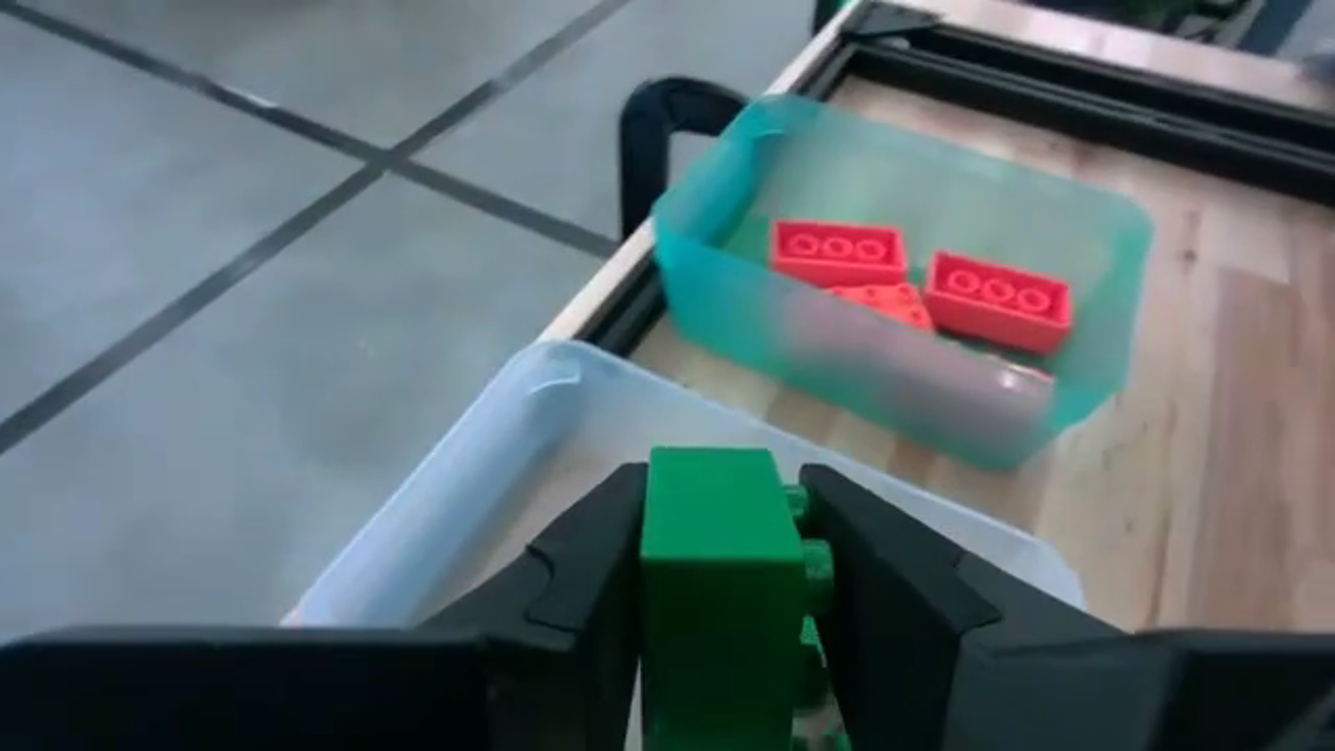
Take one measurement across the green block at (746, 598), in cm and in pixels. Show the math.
True size ≈ 2.0 cm
Edges: (641, 598), (808, 598)
Apparent size = 808 - 641 = 167 px
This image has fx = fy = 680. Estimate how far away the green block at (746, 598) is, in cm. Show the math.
Distance from the camera = focal length · true size / apparent size = 680 · 2.0 / 167 = 8.1 cm
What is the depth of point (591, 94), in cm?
203.7
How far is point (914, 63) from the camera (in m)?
0.455
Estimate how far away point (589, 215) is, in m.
1.680
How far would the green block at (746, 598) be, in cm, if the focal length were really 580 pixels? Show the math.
Distance from the camera = focal length · true size / apparent size = 580 · 2.0 / 167 = 6.9 cm
